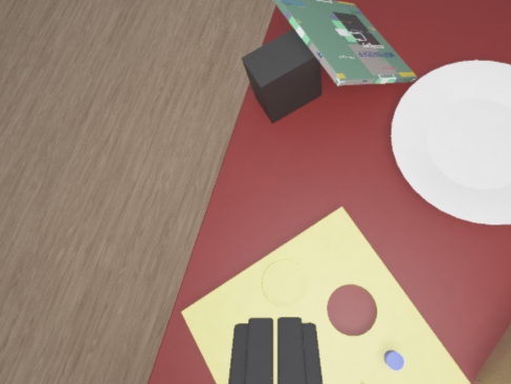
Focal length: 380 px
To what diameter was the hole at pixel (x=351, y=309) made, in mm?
52 millimeters
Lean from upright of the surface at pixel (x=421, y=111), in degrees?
70°
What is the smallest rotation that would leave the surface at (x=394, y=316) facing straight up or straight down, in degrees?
0°
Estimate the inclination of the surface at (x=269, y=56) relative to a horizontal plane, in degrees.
0°
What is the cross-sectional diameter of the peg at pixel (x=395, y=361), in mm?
16 millimeters
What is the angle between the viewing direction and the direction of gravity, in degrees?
21°
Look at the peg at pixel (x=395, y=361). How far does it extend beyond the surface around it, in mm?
22 millimeters
